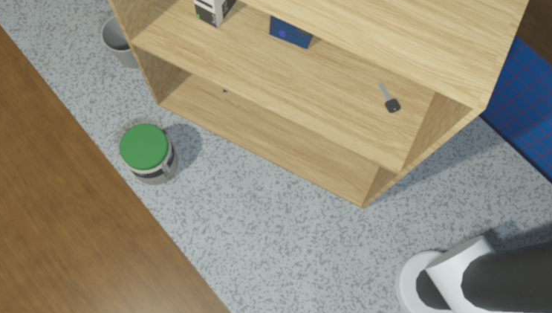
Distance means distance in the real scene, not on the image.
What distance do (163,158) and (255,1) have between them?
1.319 ft

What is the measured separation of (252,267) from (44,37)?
0.646 m

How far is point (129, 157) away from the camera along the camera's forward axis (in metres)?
0.770

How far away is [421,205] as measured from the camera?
88.4 centimetres

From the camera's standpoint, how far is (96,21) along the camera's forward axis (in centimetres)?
96.8

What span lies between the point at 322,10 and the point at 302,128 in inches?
18.46

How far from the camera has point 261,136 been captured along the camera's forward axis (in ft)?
2.956

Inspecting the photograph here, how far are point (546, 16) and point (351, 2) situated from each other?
1.938m

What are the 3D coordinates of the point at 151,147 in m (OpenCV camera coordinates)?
(-0.213, -0.015, 0.777)

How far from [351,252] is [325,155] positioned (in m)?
0.190

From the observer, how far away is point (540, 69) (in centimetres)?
82.8

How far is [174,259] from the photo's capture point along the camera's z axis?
5.249 feet

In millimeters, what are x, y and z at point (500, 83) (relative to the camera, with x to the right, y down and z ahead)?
(448, -145, 926)

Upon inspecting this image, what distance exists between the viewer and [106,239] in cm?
160.7

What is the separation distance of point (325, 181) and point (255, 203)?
0.141 metres

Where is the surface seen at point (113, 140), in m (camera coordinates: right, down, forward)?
(-0.320, -0.032, 0.890)

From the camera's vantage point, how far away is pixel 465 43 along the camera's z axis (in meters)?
0.447

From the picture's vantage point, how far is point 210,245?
32.99 inches
